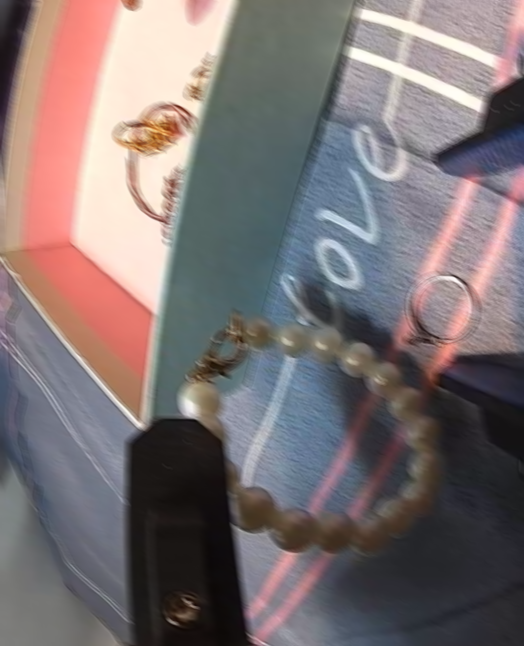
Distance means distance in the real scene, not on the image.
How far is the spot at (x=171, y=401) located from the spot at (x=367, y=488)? about 7.3 cm
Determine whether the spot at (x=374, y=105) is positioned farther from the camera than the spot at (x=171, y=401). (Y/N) N
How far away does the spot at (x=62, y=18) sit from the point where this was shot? about 17.3 cm
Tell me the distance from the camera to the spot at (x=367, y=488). about 15.0 cm
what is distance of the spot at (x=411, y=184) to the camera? about 12.0 cm
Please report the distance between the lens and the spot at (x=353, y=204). about 13.2 cm
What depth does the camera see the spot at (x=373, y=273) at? about 13.2 cm
